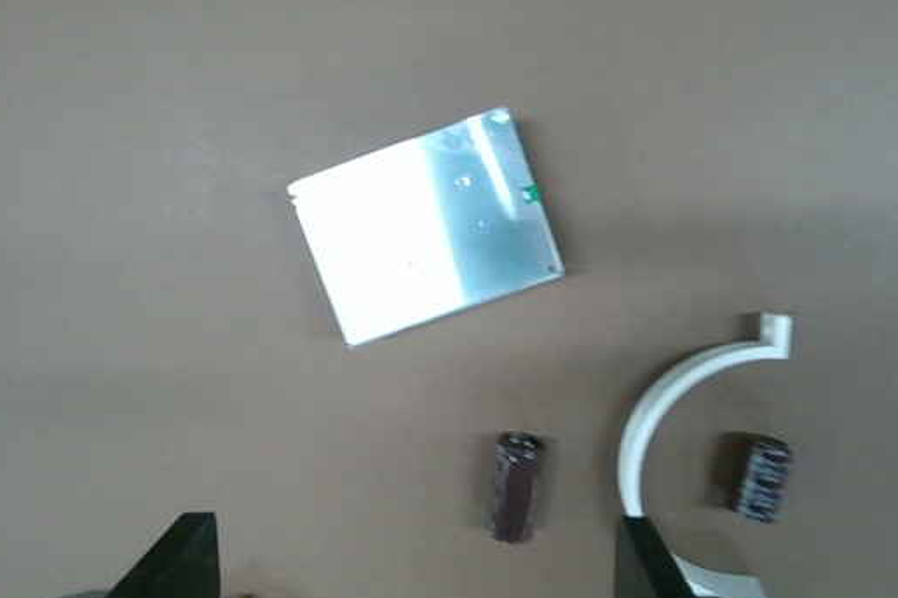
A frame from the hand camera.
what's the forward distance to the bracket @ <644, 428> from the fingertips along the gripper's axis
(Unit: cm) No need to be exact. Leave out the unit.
23
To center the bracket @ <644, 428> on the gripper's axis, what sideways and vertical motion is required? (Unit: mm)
120 right; 36 down
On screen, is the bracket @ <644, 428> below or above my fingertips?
above
